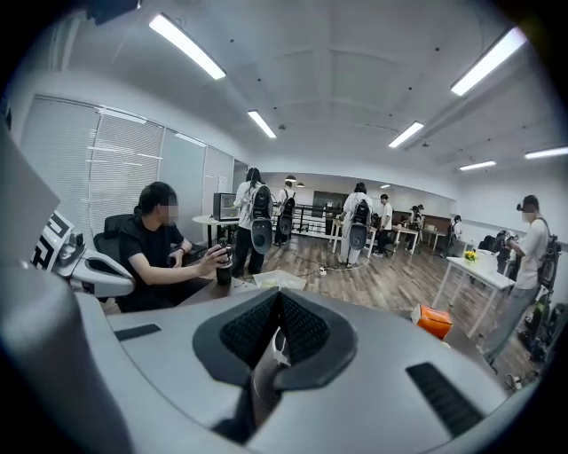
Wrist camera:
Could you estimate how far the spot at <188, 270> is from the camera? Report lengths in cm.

Estimated at 51.9 cm.

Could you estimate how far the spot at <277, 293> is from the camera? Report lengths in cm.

Depth: 10.4 cm.

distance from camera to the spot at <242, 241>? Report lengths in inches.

It's 72.7 in away.

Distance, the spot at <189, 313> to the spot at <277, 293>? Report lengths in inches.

They're about 2.6 in apart.

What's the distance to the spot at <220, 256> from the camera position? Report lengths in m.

Approximately 0.524 m.

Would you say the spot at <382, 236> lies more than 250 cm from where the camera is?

yes

